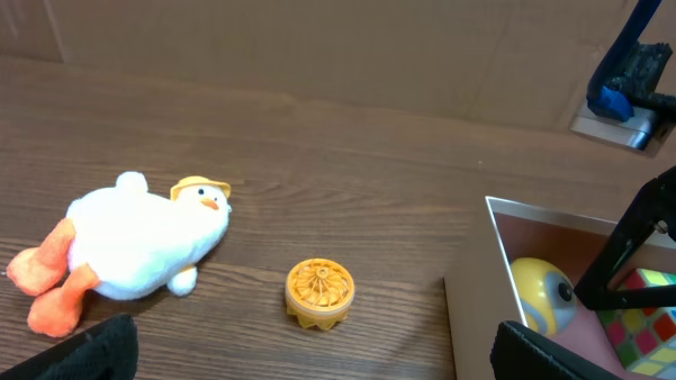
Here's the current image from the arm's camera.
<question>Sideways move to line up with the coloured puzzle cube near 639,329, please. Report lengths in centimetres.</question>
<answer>That's 23.7 cm right.</answer>
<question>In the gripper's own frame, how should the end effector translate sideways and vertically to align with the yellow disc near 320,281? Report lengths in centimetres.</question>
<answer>The gripper should go 0.2 cm right and 10.2 cm down.</answer>
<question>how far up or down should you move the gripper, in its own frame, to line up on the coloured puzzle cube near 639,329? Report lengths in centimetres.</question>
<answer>Move the gripper 12.8 cm down.</answer>
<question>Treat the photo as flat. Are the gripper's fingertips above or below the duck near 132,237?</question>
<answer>In the photo, the gripper's fingertips are below the duck near 132,237.</answer>
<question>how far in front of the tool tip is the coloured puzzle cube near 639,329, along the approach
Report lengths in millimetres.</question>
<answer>Looks like 127 mm.</answer>
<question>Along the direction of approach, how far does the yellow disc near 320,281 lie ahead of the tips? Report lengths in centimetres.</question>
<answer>About 15.1 cm.</answer>
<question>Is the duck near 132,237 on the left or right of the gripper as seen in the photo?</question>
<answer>Left, I think.</answer>
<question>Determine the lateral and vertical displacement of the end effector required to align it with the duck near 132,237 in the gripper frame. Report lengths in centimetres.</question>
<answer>The in-plane displacement from the gripper axis to the duck near 132,237 amounts to 12.0 cm left and 5.2 cm down.</answer>
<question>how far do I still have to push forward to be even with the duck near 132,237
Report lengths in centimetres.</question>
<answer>Approx. 13.1 cm.</answer>
